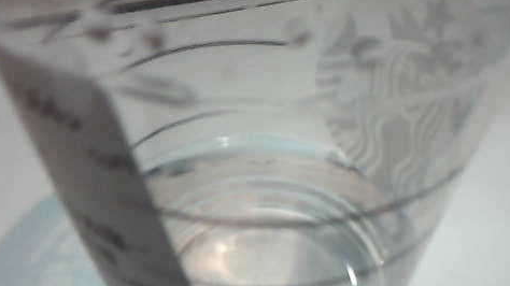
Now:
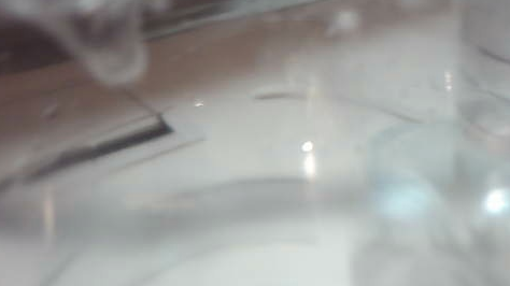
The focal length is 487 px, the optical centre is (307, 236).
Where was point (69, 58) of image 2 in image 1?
out of view
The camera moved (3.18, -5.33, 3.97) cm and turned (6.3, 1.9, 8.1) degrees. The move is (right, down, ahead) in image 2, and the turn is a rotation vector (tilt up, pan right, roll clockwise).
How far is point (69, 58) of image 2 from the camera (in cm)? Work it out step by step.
Same point in image 1: out of view, so can't triangulate
Depth by eye ≈ 36.4 cm
